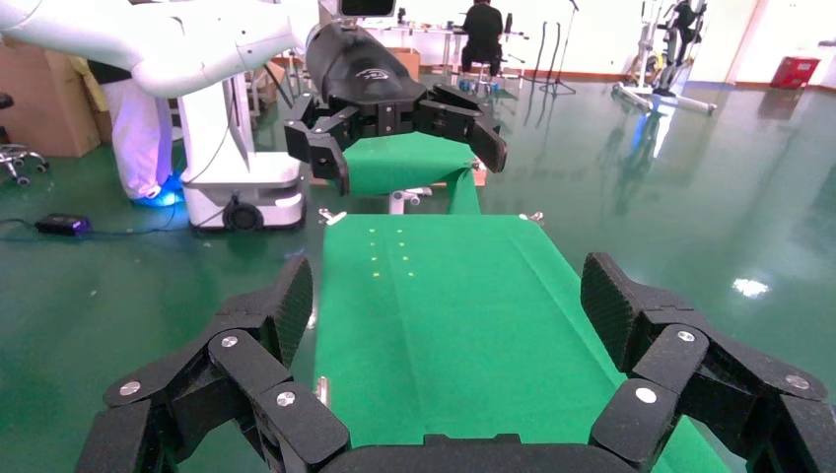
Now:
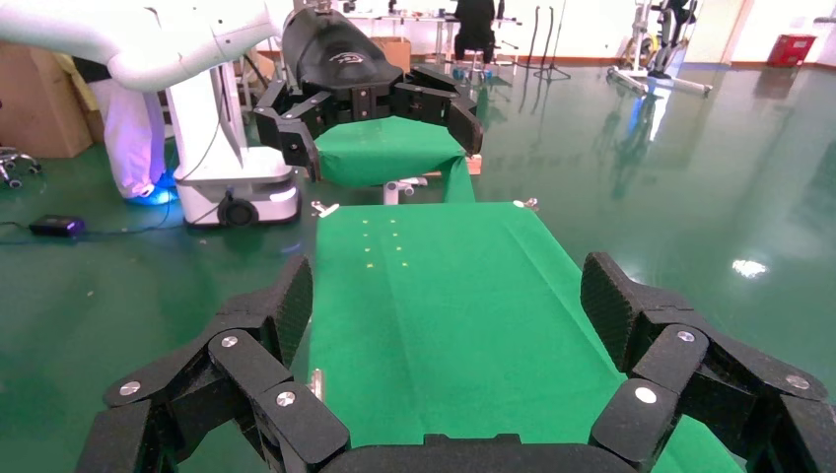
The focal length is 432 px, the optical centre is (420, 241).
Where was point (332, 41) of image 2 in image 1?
[358, 58]
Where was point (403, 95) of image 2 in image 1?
[427, 112]
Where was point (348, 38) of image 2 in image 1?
[374, 55]
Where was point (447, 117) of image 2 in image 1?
[469, 135]
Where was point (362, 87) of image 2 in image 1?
[387, 103]
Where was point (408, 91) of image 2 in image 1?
[432, 108]
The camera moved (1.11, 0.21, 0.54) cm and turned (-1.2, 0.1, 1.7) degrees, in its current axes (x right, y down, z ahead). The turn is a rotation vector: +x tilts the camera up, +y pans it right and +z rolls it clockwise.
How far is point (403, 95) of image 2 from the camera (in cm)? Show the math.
Same point in image 1: (427, 112)
Lens distortion: small
With the camera's turn undone = (427, 112) rotated by (1.2, -0.1, -1.7) degrees = (422, 102)
Parallax in x = 422 − 403 = 19 px
Pixels from centre = 422 − 420 = 2 px
Depth = (focal length × move right − pixels from centre × move ahead) / parallax = (432 × 1.11 − 2 × 0.54) / 19 = (479.52 − 1.08) / 19 = 478.44 / 19 = 25.2 cm
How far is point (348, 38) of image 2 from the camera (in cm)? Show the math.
Same point in image 1: (374, 55)
Lens distortion: small
With the camera's turn undone = (374, 55) rotated by (1.2, -0.1, -1.7) degrees = (367, 46)
Parallax in x = 367 − 348 = 19 px
Pixels from centre = 367 − 420 = -53 px
Depth = (focal length × move right − pixels from centre × move ahead) / parallax = (432 × 1.11 − (-53) × 0.54) / 19 = (479.52 − (-28.62)) / 19 = 508.14 / 19 = 26.7 cm
